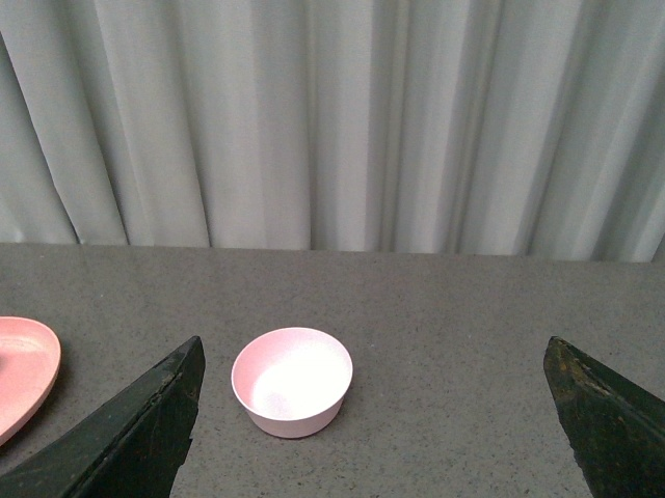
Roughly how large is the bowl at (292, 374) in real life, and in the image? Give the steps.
Real size ≈ 12.4 cm
Edge pixels: (252, 419), (334, 337)
Size in pixels = √((334 − 252)² + (419 − 337)²) = 116 px
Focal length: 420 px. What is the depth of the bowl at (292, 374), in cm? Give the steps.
Distance from the camera = focal length × real size / size in pixels = 420 × 12.4 / 116 = 44.9 cm
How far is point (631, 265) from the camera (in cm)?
68.3
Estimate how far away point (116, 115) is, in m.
0.605
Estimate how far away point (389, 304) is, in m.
0.587
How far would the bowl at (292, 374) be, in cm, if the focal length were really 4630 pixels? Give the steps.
Distance from the camera = focal length × real size / size in pixels = 4630 × 12.4 / 116 = 494.9 cm
